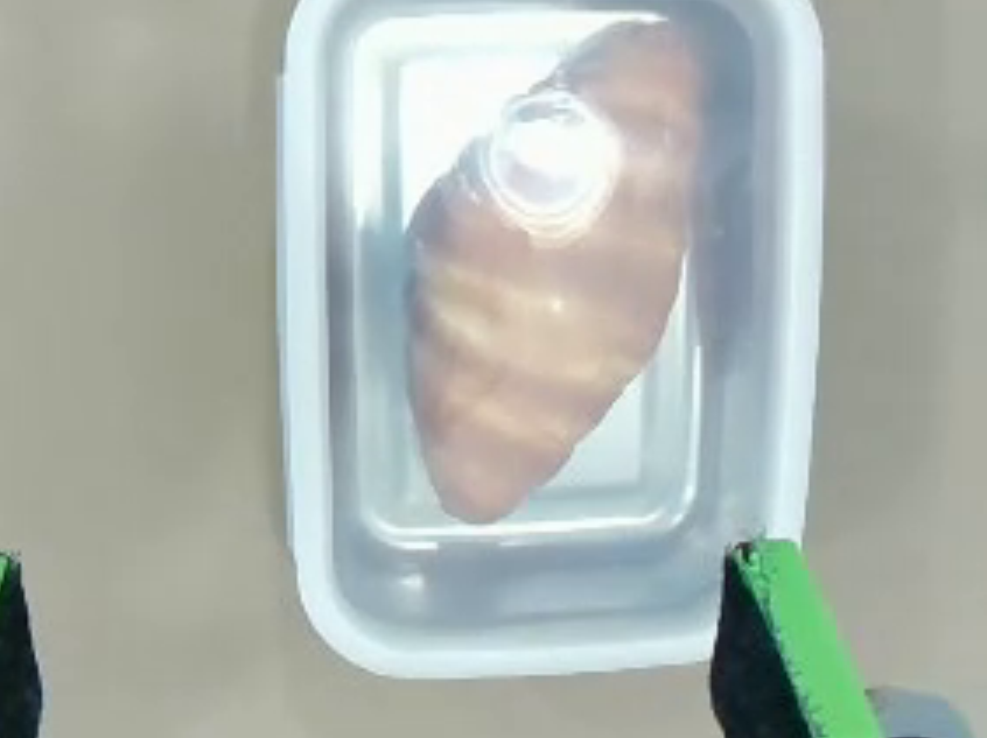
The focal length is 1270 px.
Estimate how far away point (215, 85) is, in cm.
35.5
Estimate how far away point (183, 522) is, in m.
0.373
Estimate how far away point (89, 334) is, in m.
0.365
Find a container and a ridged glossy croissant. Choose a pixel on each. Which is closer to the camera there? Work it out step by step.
Container: at (537, 557), depth ≈ 37.4 cm
Ridged glossy croissant: at (547, 313), depth ≈ 31.8 cm
Compare the depths: 31.8 < 37.4
Answer: ridged glossy croissant
